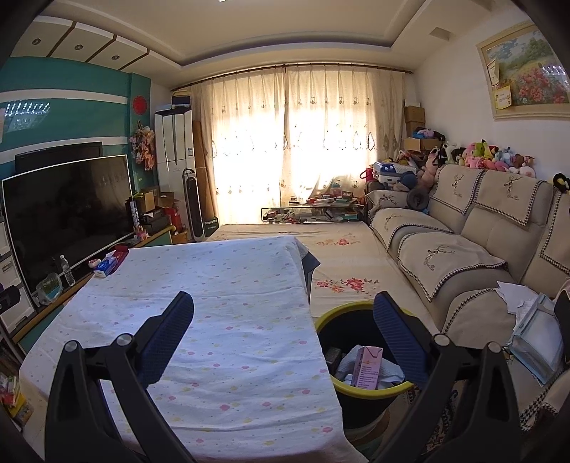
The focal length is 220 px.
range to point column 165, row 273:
50.4cm
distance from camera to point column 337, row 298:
120.1cm
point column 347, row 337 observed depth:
43.3cm
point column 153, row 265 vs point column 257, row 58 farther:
point column 257, row 58
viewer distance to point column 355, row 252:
177.2cm
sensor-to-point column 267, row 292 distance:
42.3cm
